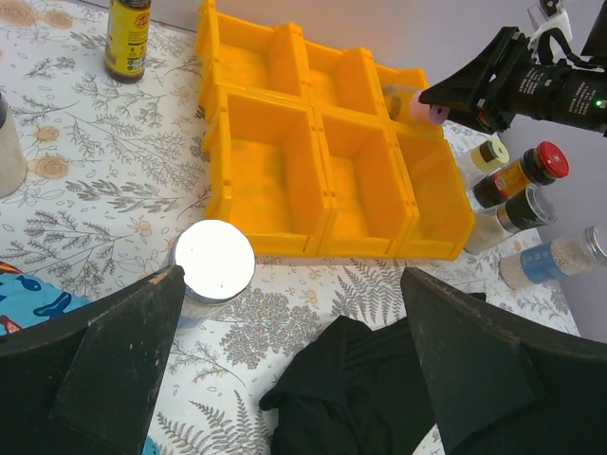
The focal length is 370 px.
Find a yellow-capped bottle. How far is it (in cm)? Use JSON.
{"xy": [129, 14], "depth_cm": 36.7}
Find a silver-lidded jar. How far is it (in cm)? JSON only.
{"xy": [215, 255], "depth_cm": 24.8}
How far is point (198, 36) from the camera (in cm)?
48.0
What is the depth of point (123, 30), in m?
0.380
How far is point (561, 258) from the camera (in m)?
0.546
